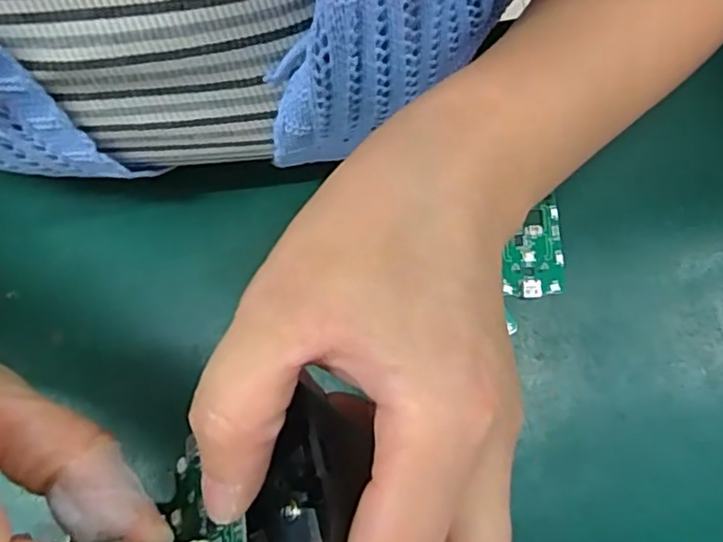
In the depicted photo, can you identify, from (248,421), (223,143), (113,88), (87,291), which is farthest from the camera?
(87,291)

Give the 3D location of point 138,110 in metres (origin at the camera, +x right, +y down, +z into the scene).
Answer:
(-0.077, -0.056, 0.224)

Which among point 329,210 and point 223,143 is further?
point 223,143

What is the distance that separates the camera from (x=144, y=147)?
0.240 meters

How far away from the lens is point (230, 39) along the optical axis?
201mm

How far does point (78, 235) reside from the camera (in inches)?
11.87

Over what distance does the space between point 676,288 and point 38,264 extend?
294mm

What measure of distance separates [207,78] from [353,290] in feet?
0.383

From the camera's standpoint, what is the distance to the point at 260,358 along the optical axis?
135mm

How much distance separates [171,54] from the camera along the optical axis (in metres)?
0.203

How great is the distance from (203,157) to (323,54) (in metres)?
0.085

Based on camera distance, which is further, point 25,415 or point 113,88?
point 113,88

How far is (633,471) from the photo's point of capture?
0.251 meters

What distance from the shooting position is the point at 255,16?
19.6cm

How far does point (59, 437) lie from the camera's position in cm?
15.1

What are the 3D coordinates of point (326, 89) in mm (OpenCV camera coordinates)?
(-11, -59, 202)

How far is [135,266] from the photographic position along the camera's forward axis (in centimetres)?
29.8

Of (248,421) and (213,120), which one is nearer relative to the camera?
(248,421)

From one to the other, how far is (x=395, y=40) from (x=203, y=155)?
9.2cm

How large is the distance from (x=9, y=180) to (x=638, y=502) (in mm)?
318

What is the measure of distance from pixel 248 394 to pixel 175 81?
0.410ft

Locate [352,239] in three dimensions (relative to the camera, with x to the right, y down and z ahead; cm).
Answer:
(-0.2, -0.7, 13.7)

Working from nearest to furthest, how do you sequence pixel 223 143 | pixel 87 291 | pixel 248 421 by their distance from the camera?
pixel 248 421
pixel 223 143
pixel 87 291
